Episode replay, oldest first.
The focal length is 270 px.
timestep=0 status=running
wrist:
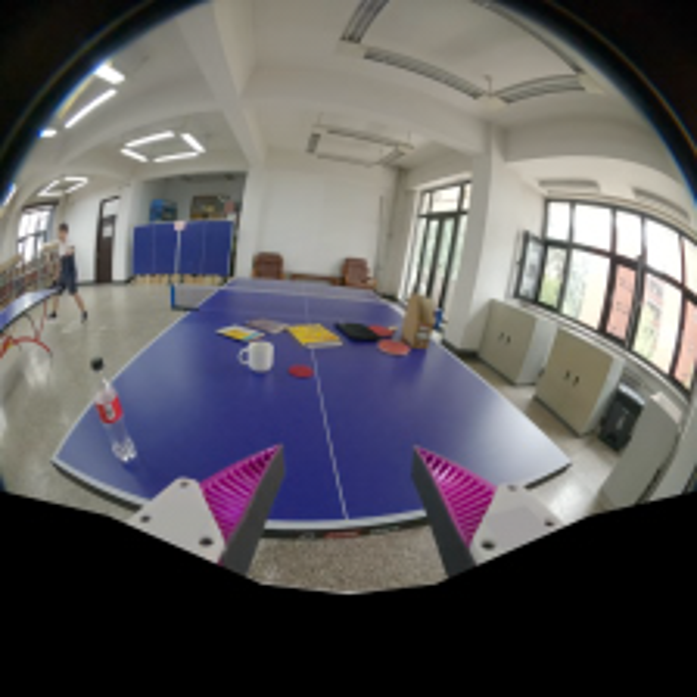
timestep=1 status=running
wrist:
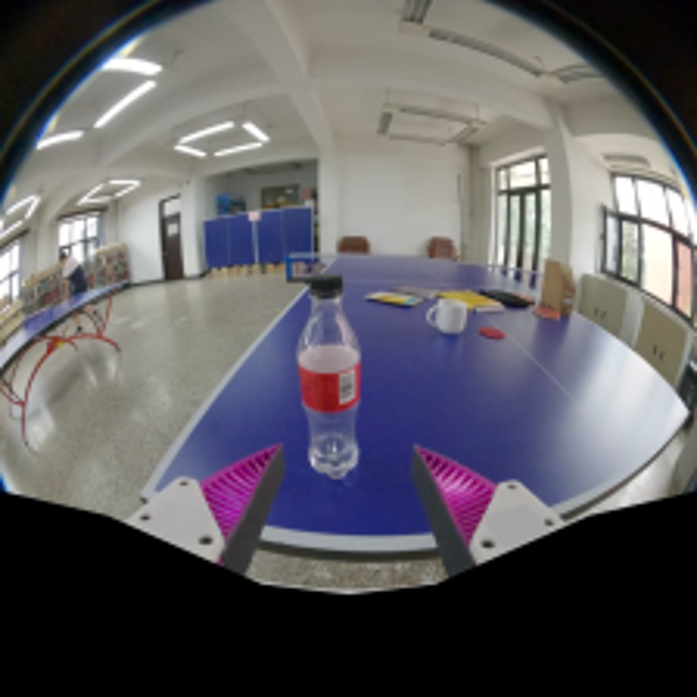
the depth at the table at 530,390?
approximately 48 cm
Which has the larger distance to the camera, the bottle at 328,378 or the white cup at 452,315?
the white cup
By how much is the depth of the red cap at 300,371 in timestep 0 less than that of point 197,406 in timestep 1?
69 cm
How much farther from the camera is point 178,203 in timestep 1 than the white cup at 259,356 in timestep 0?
516 cm
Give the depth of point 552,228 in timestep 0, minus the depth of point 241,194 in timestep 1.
-450 cm
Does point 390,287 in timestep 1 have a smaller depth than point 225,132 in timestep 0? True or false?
true
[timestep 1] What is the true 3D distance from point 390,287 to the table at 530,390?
approximately 94 cm
